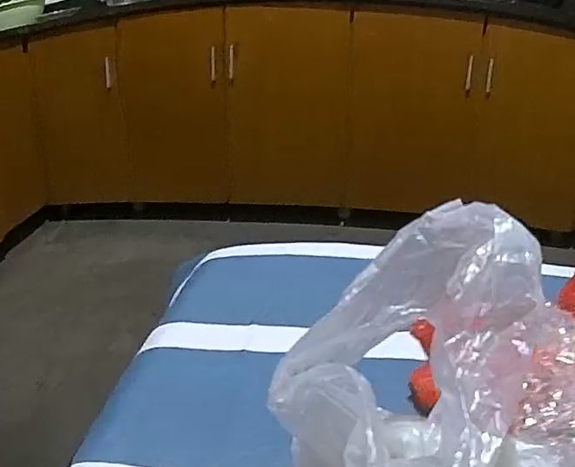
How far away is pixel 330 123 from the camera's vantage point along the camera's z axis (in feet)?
5.282

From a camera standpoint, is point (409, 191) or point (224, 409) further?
point (409, 191)

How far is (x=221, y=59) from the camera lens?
159.5 cm

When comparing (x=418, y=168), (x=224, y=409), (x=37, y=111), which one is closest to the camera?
(x=224, y=409)

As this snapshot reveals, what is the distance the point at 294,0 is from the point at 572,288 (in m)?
1.386

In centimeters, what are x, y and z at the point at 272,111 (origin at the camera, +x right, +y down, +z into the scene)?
(-5.6, -37.9, 162.9)

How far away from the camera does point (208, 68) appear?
1.611 metres

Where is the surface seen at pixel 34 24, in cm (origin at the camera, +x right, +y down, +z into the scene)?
(-90.0, -77.2, 163.3)

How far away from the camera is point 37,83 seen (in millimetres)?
1729

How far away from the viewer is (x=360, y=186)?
1.673 meters

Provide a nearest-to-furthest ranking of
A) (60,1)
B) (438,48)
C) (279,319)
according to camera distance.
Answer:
(279,319) < (438,48) < (60,1)

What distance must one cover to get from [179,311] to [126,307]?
104.8 centimetres

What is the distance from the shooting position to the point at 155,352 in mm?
344

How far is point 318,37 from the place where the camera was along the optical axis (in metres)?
1.513

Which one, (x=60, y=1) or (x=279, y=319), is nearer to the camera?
(x=279, y=319)

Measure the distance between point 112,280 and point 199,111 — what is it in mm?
580

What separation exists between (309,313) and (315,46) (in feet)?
4.280

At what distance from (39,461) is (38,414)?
0.140 m

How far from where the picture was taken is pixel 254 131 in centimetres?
166.6

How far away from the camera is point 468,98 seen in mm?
1488

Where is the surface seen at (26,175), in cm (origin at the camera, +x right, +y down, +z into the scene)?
(-94.9, -25.9, 178.7)

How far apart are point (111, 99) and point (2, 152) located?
41.1cm

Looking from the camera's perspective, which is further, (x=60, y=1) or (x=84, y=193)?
(x=60, y=1)
